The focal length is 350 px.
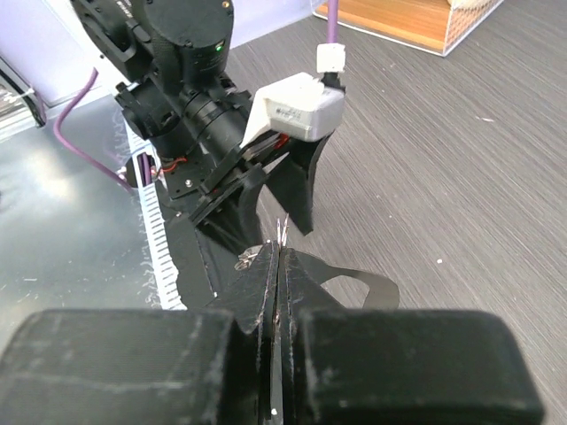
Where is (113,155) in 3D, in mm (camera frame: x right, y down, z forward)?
(-301, -100, 607)

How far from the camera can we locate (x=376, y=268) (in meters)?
0.41

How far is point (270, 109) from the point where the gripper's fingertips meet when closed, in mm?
123

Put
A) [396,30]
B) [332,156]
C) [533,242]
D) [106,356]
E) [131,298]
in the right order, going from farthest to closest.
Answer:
[396,30], [332,156], [131,298], [533,242], [106,356]

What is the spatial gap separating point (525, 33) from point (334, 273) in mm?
532

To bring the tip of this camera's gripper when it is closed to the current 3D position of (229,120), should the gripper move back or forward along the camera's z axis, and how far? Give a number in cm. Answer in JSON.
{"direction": "forward", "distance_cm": 13.1}

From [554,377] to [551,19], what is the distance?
0.58 m

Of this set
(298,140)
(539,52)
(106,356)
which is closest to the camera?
(106,356)

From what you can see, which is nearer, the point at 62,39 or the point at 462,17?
the point at 462,17

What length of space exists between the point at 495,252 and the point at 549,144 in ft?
0.60

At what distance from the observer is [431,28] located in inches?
24.07

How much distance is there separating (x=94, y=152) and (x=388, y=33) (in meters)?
0.58

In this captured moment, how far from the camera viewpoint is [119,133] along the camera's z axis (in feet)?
2.09

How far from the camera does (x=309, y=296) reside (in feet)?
0.29

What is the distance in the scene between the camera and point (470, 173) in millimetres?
453

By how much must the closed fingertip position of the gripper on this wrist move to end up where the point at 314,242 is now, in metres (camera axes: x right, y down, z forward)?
(0.040, 0.020, 0.294)

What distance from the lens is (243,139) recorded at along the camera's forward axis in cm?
25.6

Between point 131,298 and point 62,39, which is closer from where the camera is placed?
point 131,298

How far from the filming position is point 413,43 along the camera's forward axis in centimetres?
61.0

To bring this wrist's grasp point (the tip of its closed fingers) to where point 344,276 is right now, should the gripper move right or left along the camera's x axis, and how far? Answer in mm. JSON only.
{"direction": "right", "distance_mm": 73}

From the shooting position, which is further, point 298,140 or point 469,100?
point 469,100

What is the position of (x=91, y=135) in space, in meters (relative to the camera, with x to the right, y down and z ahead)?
(-0.365, -0.144, 0.650)

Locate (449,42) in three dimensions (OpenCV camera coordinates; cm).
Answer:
(27.7, -28.4, 57.7)

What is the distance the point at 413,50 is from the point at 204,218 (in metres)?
0.52

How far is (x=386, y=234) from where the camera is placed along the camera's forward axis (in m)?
0.43

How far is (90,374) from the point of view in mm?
31

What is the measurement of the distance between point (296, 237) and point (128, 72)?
26.7 cm
